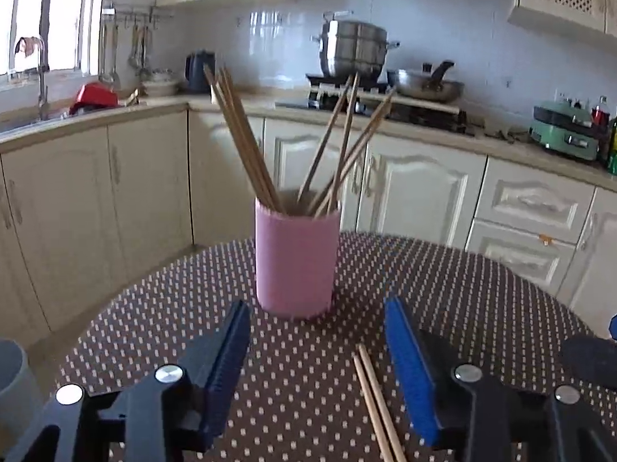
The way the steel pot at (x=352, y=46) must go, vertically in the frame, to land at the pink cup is down.
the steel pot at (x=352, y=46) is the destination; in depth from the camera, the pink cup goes farther
